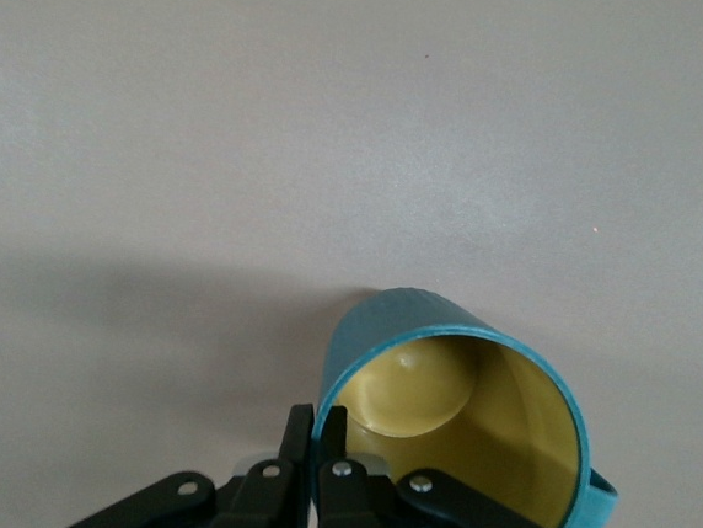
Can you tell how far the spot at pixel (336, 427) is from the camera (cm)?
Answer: 14.4 centimeters or so.
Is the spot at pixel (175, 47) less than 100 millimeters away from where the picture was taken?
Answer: no
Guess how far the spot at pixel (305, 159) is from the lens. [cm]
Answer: Approximately 26.6 centimeters.
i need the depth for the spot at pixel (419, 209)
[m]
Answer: That's 0.271 meters.
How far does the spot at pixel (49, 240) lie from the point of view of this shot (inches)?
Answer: Roughly 10.2 inches from the viewpoint.
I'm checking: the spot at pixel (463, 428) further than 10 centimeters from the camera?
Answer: yes
